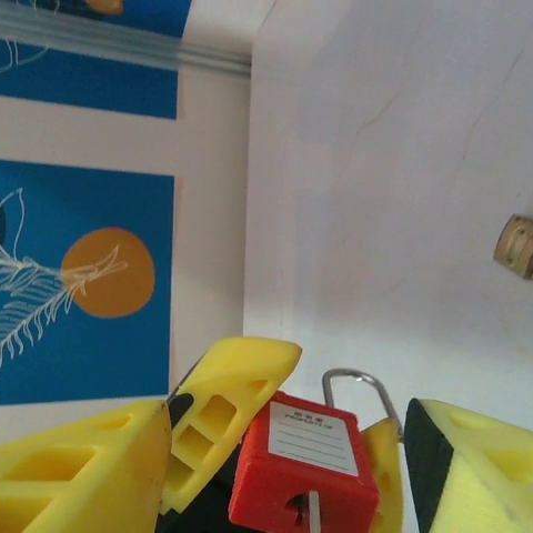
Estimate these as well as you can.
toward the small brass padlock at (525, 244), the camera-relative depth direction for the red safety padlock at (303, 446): farther
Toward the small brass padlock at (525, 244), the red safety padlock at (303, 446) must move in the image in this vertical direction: up.
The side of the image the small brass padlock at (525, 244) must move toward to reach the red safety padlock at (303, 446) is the left.
